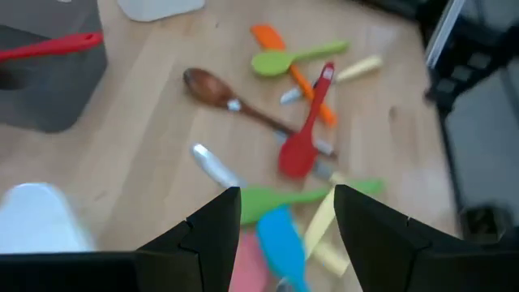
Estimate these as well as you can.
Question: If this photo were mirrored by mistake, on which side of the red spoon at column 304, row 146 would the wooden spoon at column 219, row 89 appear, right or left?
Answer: Right

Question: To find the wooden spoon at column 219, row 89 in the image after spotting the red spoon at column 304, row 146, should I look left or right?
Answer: Left

